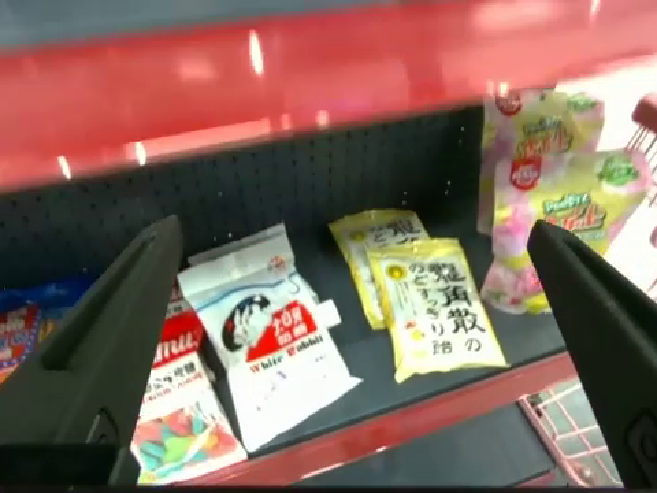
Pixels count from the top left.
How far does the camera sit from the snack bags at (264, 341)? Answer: 0.494 metres.
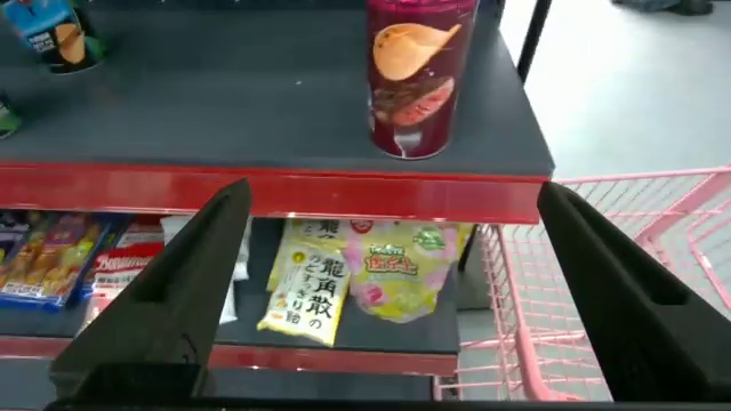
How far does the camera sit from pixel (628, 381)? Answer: 0.083 metres.
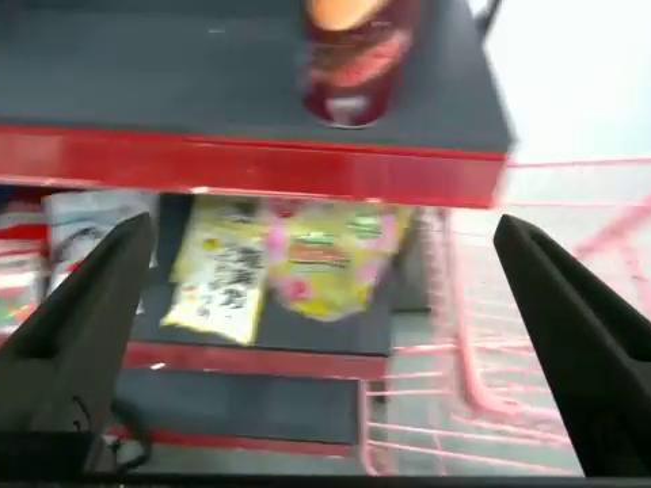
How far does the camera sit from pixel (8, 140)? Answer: 0.279 metres.
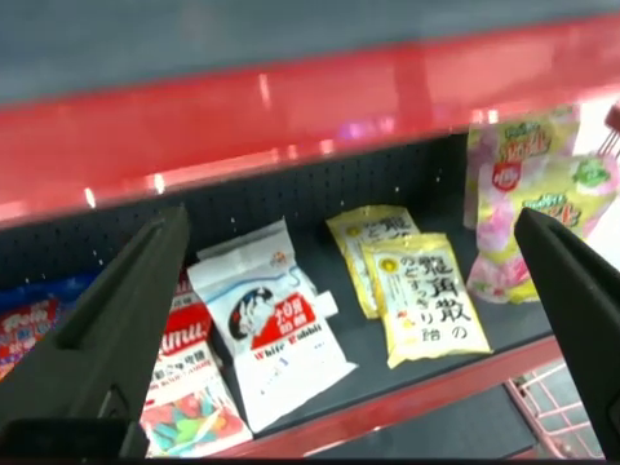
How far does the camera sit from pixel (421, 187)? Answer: 0.697 metres.
